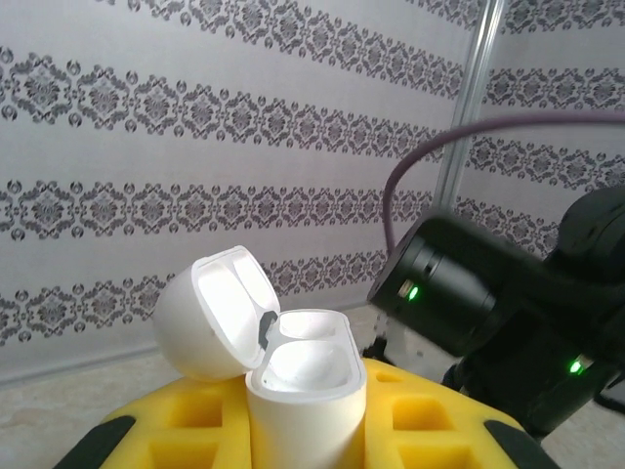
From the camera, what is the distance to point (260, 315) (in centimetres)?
8.7

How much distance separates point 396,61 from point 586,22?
1.062 feet

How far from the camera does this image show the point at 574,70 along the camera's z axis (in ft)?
2.201

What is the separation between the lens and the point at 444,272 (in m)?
0.193

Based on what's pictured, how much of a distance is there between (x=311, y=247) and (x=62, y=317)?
400 mm

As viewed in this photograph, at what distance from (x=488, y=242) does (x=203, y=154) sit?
17.11 inches

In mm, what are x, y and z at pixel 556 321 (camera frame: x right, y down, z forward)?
(120, 40, 182)

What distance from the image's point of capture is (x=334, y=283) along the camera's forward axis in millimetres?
778

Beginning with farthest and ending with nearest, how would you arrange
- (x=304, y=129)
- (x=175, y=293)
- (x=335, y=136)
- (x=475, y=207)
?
1. (x=475, y=207)
2. (x=335, y=136)
3. (x=304, y=129)
4. (x=175, y=293)

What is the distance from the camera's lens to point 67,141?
1.435ft

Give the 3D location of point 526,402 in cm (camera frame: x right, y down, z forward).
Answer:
(11.2, 8.3, 19.2)

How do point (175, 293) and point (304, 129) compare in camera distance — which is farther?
point (304, 129)

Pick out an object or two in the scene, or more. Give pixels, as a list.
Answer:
- white charging case [305,391]

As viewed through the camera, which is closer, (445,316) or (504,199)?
(445,316)

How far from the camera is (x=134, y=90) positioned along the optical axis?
461mm

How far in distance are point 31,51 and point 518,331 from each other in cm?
50.3

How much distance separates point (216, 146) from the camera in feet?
1.786

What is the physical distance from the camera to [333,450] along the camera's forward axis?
0.063 metres
